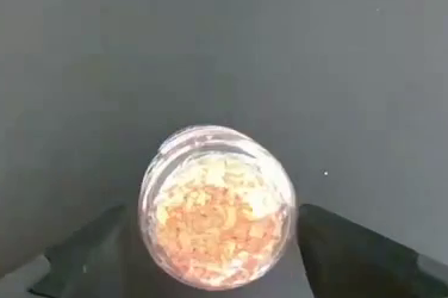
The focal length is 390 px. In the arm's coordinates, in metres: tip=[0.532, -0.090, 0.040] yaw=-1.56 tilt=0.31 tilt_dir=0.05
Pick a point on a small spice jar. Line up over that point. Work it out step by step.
Small spice jar: at (215, 208)
Spot straight below the gripper: (214, 220)
Error right in the image ≈ -0.002 m
Error up in the image ≈ 0.008 m
Image right, in the arm's axes = (cos(yaw), sin(yaw)) = (cos(-1.56), sin(-1.56)) = (0.011, -1.000)
Image up, in the arm's axes = (-sin(yaw), cos(yaw)) = (1.000, 0.011)
Move = error right * image right + error up * image up = -0.002 * (0.011, -1.000) + 0.008 * (1.000, 0.011) = (0.008, 0.002) m
Goal = tip + move = (0.532, -0.090) + (0.008, 0.002) = (0.540, -0.088) m
Length of the move = sqrt(0.008^2 + 0.002^2) = 0.008 m
Lined up already (within 0.02 m)? 0.008 < 0.02, so yes
